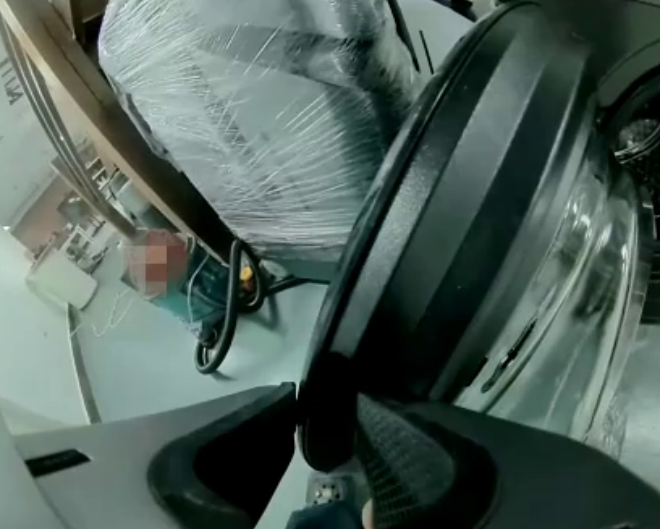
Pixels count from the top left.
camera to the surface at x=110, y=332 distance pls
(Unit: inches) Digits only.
55.3
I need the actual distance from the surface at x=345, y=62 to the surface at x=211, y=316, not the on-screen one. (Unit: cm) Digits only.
97.3
